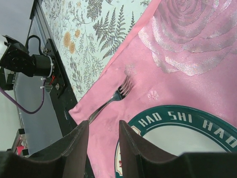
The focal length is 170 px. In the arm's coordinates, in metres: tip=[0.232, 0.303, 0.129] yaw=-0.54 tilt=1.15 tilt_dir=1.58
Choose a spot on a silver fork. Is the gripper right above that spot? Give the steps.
Silver fork: pixel (115, 97)
Going straight down, the gripper lands at: (160, 118)
Gap right in the picture ≈ -0.098 m
Gap up in the picture ≈ 0.032 m
Picture right, in the arm's axes = (cos(yaw), sin(yaw)) = (cos(-0.54), sin(-0.54)) = (0.858, -0.514)
Picture up, in the arm's axes = (-sin(yaw), cos(yaw)) = (0.514, 0.858)
Move = gap right × picture right + gap up × picture up = -0.098 × (0.858, -0.514) + 0.032 × (0.514, 0.858) = (-0.068, 0.078) m
Target = tip + move = (0.232, 0.303) + (-0.068, 0.078) = (0.164, 0.381) m
Distance to move = √((-0.068)² + 0.078²) = 0.103 m
Lined up (within 0.02 m)? 0.103 ≥ 0.02, so no
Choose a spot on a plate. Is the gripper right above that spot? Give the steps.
Plate: pixel (188, 126)
Going straight down, the gripper lands at: (160, 118)
Gap right in the picture ≈ 0.033 m
Gap up in the picture ≈ -0.007 m
Picture right, in the arm's axes = (cos(yaw), sin(yaw)) = (cos(-0.54), sin(-0.54)) = (0.858, -0.514)
Picture up, in the arm's axes = (-sin(yaw), cos(yaw)) = (0.514, 0.858)
Move = gap right × picture right + gap up × picture up = 0.033 × (0.858, -0.514) + (-0.007) × (0.514, 0.858) = (0.025, -0.023) m
Target = tip + move = (0.232, 0.303) + (0.025, -0.023) = (0.257, 0.280) m
Distance to move = √(0.025² + (-0.023)²) = 0.034 m
Lined up (within 0.02 m)? 0.034 ≥ 0.02, so no
